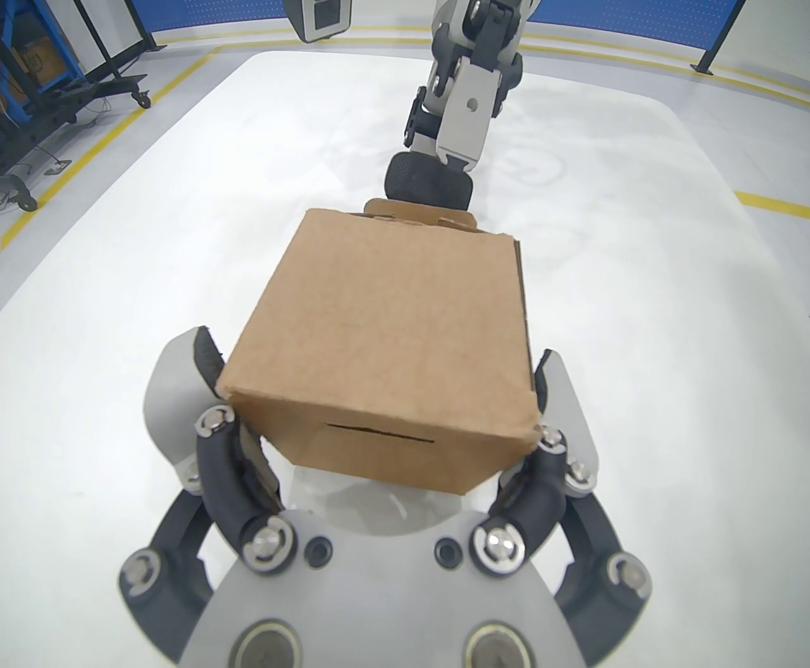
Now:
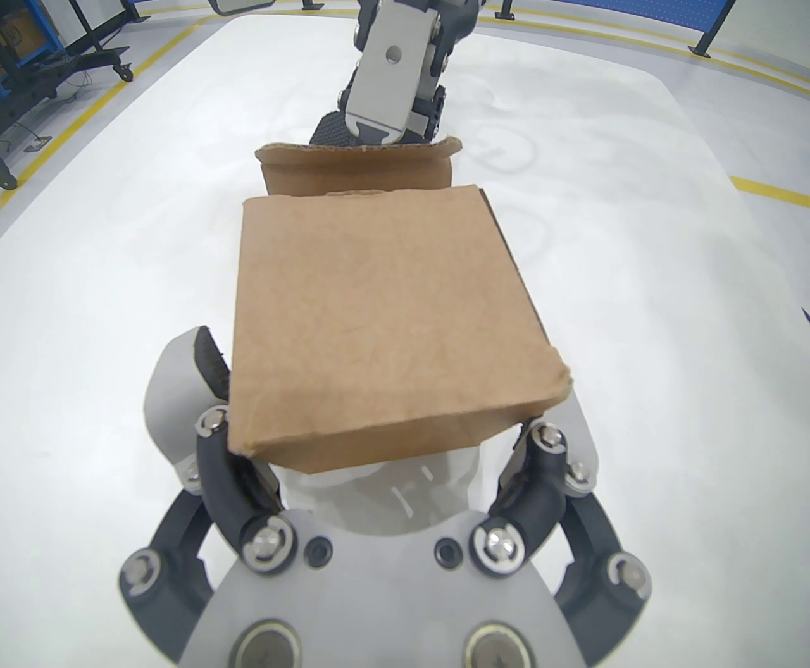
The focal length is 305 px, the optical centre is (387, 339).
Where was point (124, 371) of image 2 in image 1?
hidden
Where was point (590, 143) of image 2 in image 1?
[610, 162]
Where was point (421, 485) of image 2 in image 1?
hidden
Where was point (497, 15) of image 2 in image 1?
hidden
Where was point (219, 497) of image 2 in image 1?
on the gripper
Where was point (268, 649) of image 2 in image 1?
on the gripper
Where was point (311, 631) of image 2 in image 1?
on the gripper
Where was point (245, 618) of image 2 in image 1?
on the gripper
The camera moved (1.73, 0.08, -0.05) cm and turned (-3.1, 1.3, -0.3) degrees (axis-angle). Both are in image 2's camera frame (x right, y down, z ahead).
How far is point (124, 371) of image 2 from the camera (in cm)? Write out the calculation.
In image 1: hidden, so can't triangulate
Depth ≈ 15.2 cm
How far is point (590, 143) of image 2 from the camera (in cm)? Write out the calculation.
In image 1: (610, 162)
Lens distortion: too large to triangulate
Depth ≈ 27.0 cm
